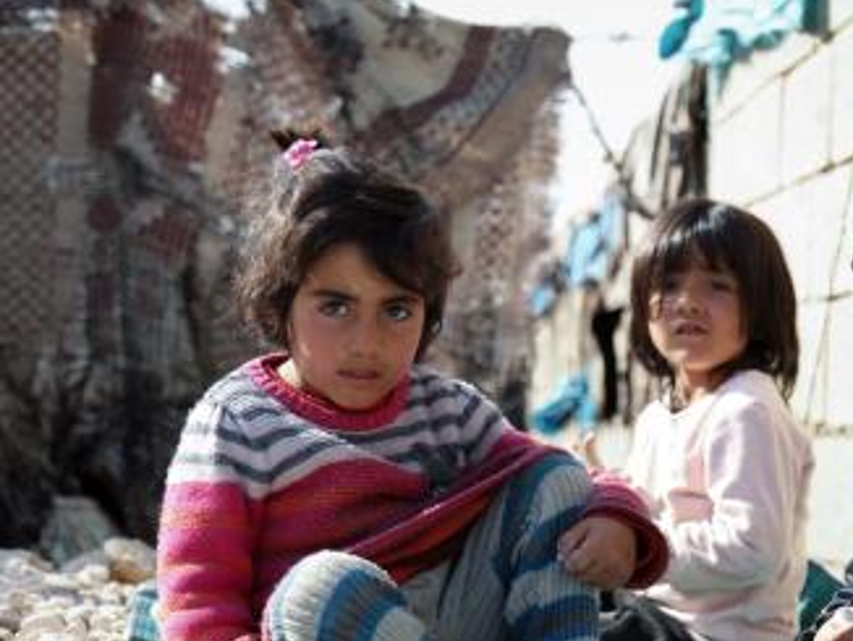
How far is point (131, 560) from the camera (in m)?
4.988
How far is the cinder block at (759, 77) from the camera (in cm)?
550.0
